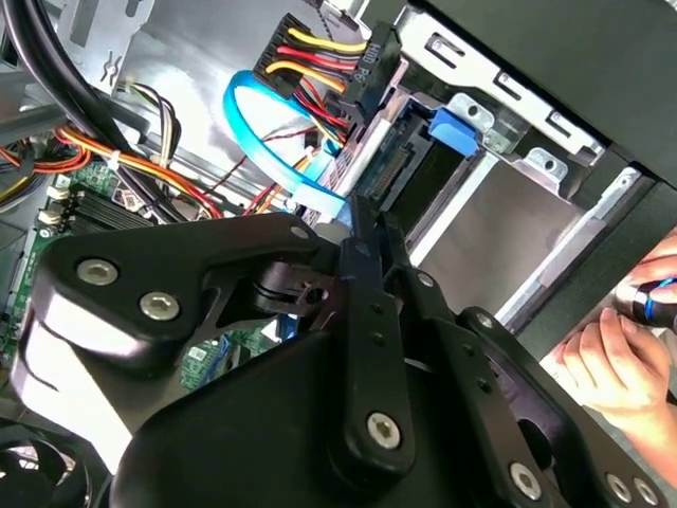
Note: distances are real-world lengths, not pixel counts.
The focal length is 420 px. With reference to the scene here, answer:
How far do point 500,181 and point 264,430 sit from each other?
0.740ft

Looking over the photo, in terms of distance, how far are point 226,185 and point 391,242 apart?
0.20 meters

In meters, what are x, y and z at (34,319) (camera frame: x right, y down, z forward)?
(-0.052, 0.012, 0.071)

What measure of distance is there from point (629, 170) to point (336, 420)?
5.39 inches

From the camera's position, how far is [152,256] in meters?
0.08

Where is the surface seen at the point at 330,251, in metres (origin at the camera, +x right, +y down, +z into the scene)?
(-0.002, 0.000, 0.121)

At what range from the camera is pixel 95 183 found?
288 millimetres

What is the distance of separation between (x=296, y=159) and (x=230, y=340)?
15.6cm

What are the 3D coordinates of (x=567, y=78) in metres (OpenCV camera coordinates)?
(0.068, -0.051, 0.122)

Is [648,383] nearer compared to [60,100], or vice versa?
[60,100]

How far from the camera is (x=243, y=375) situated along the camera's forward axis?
72 millimetres

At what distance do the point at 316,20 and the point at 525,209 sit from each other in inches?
6.76

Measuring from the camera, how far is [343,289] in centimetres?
10.0

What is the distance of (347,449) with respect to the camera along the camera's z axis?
60 millimetres

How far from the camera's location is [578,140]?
135 mm

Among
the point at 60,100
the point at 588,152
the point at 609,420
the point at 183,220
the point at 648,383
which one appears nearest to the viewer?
the point at 588,152

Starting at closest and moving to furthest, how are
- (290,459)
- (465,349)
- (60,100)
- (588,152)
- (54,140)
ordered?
1. (290,459)
2. (465,349)
3. (588,152)
4. (60,100)
5. (54,140)

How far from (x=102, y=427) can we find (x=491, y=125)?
0.14 meters

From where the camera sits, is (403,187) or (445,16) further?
(403,187)

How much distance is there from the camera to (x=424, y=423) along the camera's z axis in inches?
3.05

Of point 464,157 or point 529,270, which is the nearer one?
point 464,157

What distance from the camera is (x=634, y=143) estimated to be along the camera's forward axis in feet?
0.43

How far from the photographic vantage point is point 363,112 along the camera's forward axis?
0.381ft
